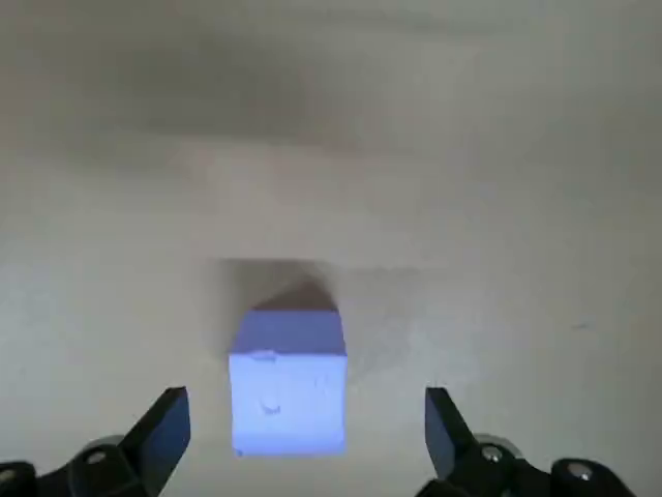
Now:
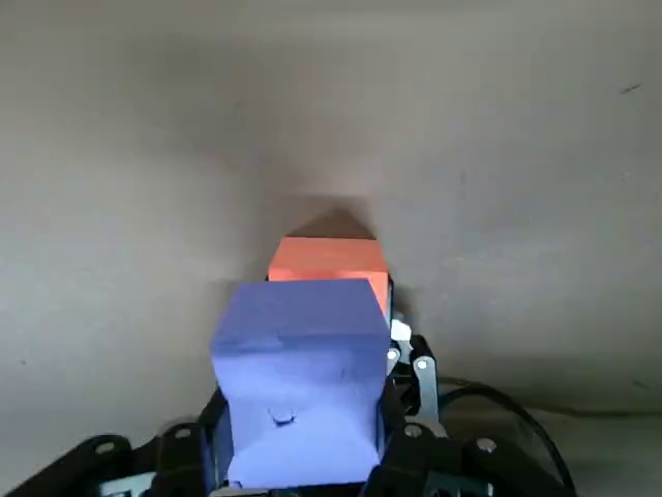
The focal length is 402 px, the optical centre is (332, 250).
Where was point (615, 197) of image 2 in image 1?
[565, 409]
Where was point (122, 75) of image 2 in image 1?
[127, 277]
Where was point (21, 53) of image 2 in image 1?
[30, 250]
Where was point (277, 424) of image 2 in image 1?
moved
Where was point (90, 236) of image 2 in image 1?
[71, 413]
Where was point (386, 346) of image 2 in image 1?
moved
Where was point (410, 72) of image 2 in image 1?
[396, 300]
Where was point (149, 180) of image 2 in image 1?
[140, 368]
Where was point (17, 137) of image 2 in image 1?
[10, 320]
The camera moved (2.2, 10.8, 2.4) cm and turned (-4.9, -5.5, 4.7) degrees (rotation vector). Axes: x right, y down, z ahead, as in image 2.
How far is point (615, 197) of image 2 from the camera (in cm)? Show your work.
In image 1: (565, 409)
Lens distortion: small
With the camera's turn undone = (565, 409) rotated by (4.9, 5.5, -4.7) degrees = (624, 358)
Shift in y = 358 - 197 = 161 px
Pixels from centre = 358 - 250 = 108 px
Depth = (focal length * move down - pixels from centre * move ahead) / shift = (402 * 10.8 - 108 * 2.4) / 161 = (4341.6 - 259.2) / 161 = 4082.4 / 161 = 25.4 cm
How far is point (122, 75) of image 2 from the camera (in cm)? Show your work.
In image 1: (127, 277)
Lens distortion: small
With the camera's turn undone = (127, 277) rotated by (4.9, 5.5, -4.7) degrees = (175, 257)
Shift in y = 257 - 75 = 182 px
Pixels from centre = 257 - 250 = 7 px
Depth = (focal length * move down - pixels from centre * move ahead) / shift = (402 * 10.8 - 7 * 2.4) / 182 = (4341.6 - 16.8) / 182 = 4324.8 / 182 = 23.8 cm
